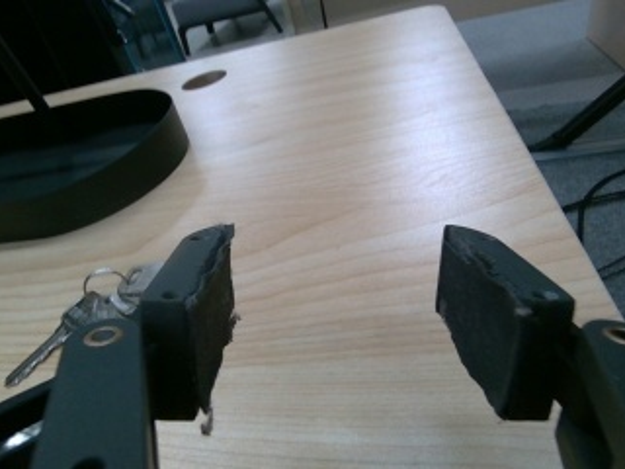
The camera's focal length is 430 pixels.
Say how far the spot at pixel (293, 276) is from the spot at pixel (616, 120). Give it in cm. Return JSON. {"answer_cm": 135.9}
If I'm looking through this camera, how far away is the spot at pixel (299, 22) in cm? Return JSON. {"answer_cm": 136.7}
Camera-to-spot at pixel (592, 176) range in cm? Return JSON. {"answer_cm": 104.8}
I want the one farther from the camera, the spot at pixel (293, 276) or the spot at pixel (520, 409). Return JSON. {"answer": "spot at pixel (293, 276)"}
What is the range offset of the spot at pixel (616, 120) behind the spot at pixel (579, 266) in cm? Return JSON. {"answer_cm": 103.2}
